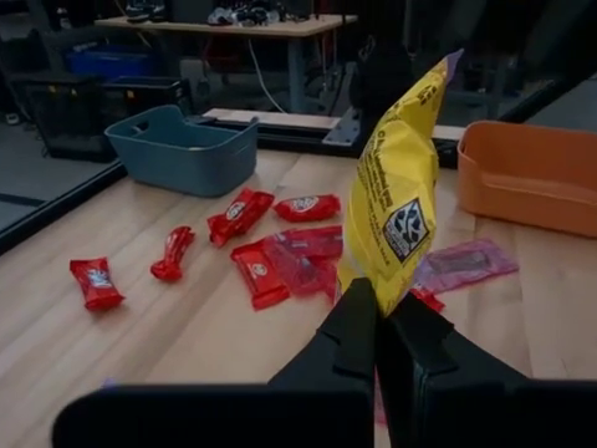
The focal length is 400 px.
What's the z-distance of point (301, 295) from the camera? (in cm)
39.8
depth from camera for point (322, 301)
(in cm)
38.9
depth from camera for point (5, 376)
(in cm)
34.6
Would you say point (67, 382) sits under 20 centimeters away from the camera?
no
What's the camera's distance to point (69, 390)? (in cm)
33.0
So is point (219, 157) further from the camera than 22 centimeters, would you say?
yes
